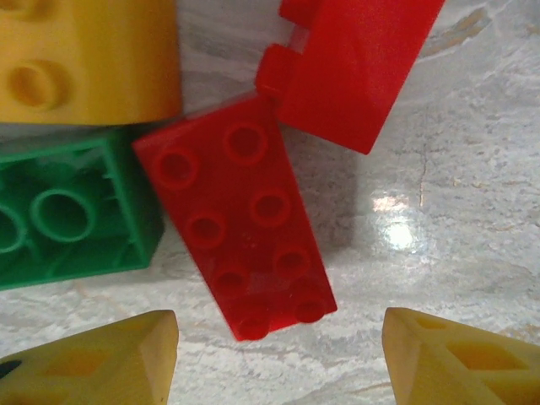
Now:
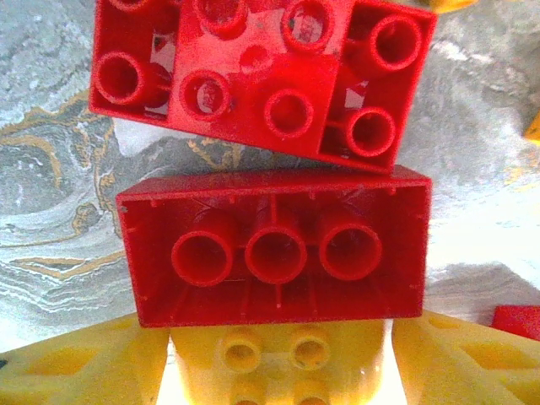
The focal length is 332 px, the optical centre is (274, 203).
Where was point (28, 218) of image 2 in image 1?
out of view
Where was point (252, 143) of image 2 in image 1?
moved
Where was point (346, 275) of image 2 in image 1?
moved
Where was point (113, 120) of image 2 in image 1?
out of view
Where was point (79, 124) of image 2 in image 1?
out of view
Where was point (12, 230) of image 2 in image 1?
out of view
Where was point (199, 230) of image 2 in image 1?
out of view
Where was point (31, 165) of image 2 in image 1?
out of view
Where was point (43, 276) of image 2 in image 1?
out of view
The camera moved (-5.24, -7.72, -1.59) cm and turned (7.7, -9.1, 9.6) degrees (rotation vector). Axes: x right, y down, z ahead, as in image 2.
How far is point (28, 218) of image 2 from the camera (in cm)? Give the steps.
Same point in image 1: out of view, so can't triangulate
Estimated depth ≈ 9.3 cm
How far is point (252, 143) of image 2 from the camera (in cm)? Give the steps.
Same point in image 1: it moved, so can't triangulate
Estimated depth ≈ 6.7 cm
